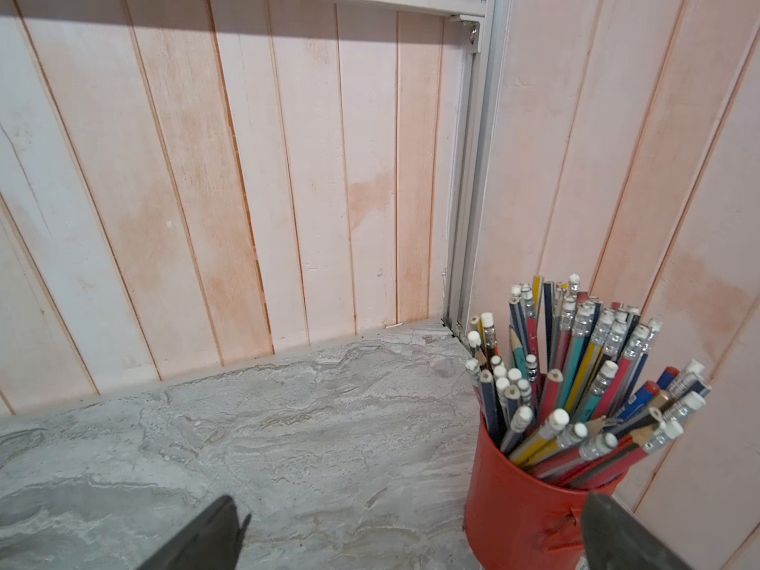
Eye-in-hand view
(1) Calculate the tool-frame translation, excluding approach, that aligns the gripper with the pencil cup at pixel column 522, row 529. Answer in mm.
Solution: Shift 67 mm right and 129 mm down.
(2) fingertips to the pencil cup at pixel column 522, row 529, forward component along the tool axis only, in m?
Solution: About 0.084 m, forward only.
